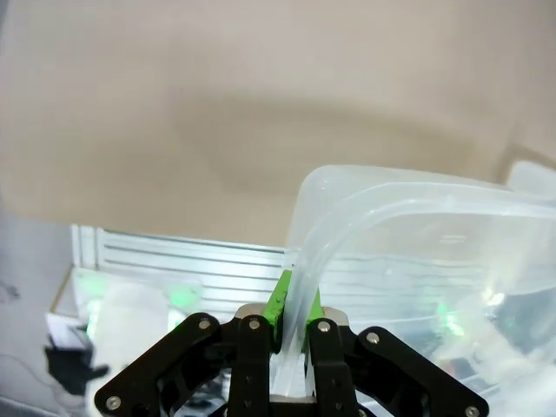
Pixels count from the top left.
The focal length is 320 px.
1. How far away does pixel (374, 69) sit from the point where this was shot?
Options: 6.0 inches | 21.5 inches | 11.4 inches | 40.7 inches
11.4 inches
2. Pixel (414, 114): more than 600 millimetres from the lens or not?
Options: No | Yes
No
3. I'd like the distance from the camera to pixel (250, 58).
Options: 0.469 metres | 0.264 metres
0.264 metres
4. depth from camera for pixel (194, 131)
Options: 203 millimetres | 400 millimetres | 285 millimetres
285 millimetres
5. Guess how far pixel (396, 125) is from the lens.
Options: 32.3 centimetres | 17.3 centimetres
32.3 centimetres
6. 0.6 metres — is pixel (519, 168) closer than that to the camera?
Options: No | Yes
Yes
